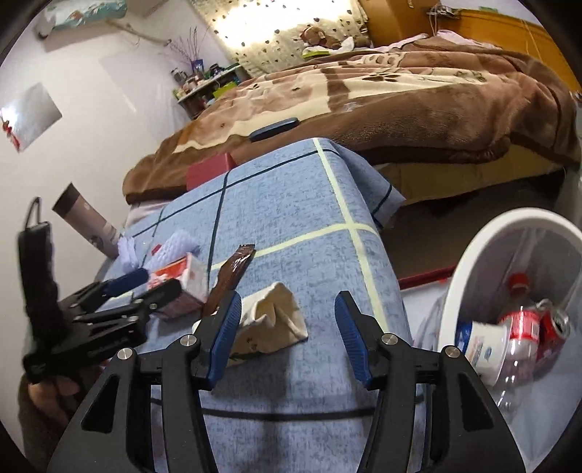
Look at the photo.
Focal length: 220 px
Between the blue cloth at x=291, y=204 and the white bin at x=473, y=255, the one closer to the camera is the white bin.
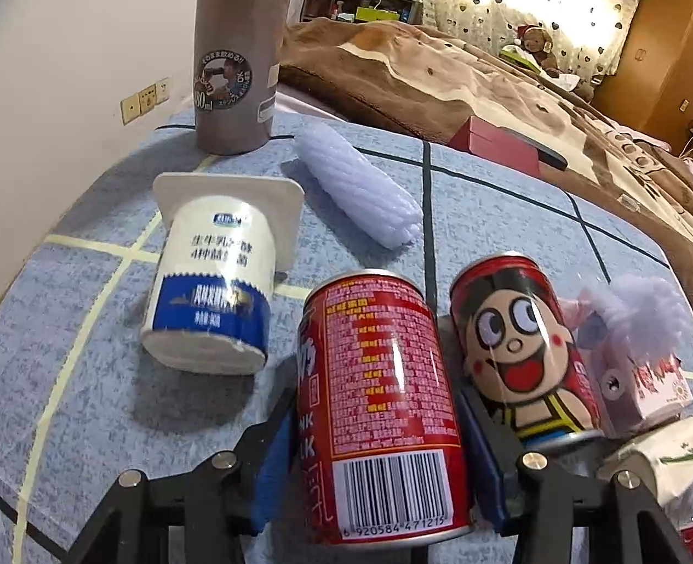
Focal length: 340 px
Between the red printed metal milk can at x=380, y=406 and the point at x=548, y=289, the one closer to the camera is the red printed metal milk can at x=380, y=406.
